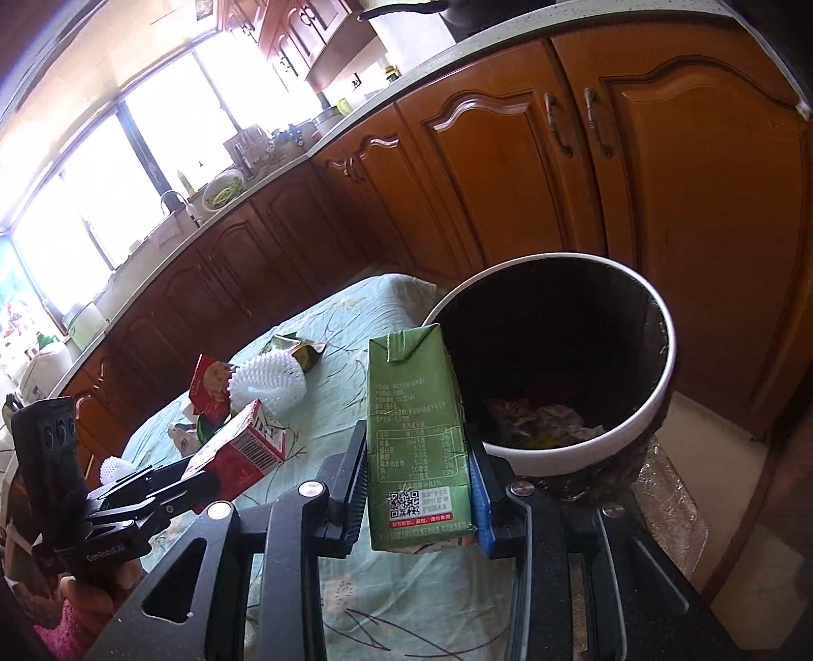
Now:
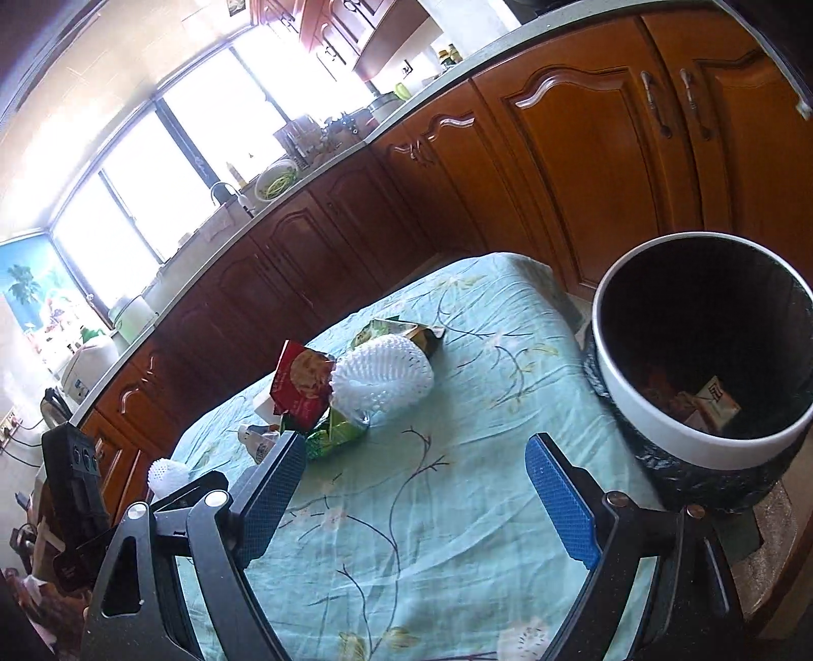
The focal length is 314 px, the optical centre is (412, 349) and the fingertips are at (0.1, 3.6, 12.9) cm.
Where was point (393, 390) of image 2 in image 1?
[276, 396]
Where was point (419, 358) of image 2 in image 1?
[294, 370]
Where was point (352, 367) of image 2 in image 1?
[243, 376]
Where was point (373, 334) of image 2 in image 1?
[272, 348]
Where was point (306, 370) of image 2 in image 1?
[215, 378]
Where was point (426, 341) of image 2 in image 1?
[308, 355]
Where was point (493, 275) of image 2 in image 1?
[371, 297]
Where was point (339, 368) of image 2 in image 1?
[233, 377]
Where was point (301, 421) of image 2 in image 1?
[212, 420]
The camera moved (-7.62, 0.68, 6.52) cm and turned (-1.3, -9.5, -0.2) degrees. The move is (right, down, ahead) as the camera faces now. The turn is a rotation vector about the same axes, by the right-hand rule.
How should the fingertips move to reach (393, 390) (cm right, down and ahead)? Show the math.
Match in image 1: (276, 396)
Lens distortion: too large to triangulate
Estimated depth ~ 25.5 cm
Right of the camera = (x - centre x) * depth / focal length = (393 - 412) * 25.5 / 314 = -1.5 cm
Down from the camera = (y - centre y) * depth / focal length = (390 - 349) * 25.5 / 314 = 3.3 cm
From the fingertips = (right, down, depth) - fingertips = (-1.5, 3.3, 25.5) - (0.1, 3.6, 12.9) = (-1.6, -0.3, 12.6) cm
Would closing now pinch that exact spot? no
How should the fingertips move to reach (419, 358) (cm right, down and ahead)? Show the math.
Match in image 1: (294, 370)
Lens distortion: too large to triangulate
Estimated depth ~ 25.9 cm
Right of the camera = (x - centre x) * depth / focal length = (419 - 412) * 25.9 / 314 = 0.6 cm
Down from the camera = (y - centre y) * depth / focal length = (358 - 349) * 25.9 / 314 = 0.7 cm
From the fingertips = (right, down, depth) - fingertips = (0.6, 0.7, 25.9) - (0.1, 3.6, 12.9) = (0.5, -2.9, 13.0) cm
Would closing now pinch that exact spot? no
